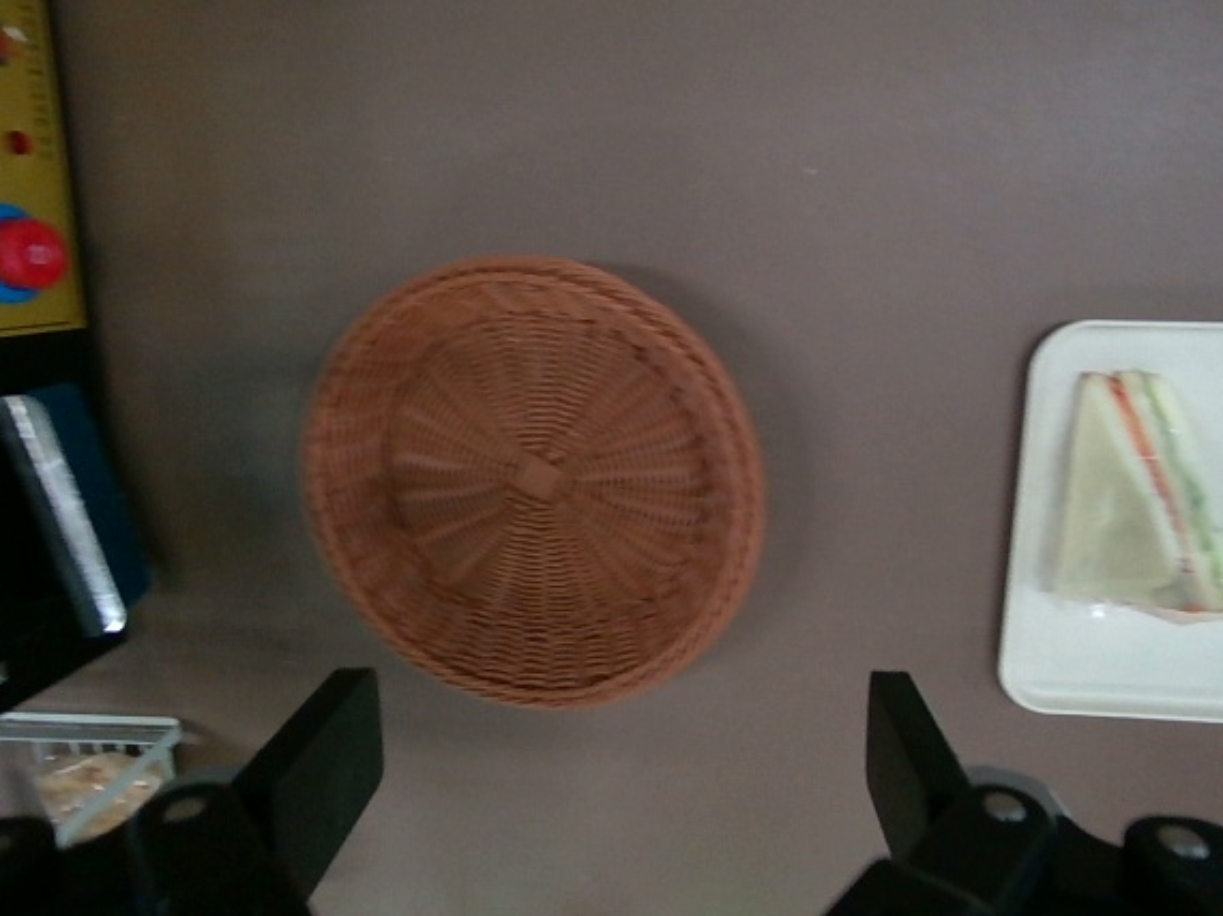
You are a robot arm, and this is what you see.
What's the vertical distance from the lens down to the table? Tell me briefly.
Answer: The camera is at 0.525 m.
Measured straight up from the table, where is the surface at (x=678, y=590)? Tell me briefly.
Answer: It's 0.024 m up.
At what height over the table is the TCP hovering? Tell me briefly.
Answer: The drop is 0.380 m.
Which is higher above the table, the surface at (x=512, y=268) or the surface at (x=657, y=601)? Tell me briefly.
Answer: The surface at (x=512, y=268) is higher.
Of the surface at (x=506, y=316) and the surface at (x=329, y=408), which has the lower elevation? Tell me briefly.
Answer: It's the surface at (x=506, y=316).
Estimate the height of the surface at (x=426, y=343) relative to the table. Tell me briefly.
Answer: It's 0.017 m up.
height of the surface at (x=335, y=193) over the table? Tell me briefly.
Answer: Its height is 0.000 m.
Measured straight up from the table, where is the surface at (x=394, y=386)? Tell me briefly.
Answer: It's 0.016 m up.
